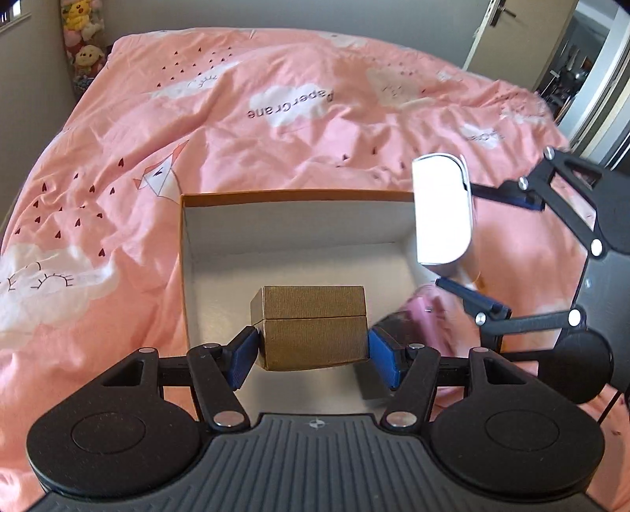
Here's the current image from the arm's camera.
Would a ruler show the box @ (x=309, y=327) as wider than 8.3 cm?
nope

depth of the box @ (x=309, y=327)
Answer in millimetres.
That's 142 mm.

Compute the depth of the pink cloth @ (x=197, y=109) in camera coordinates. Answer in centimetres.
Looks like 46.2 cm.

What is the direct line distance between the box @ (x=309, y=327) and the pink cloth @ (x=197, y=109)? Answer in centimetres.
Roughly 50.0 cm.

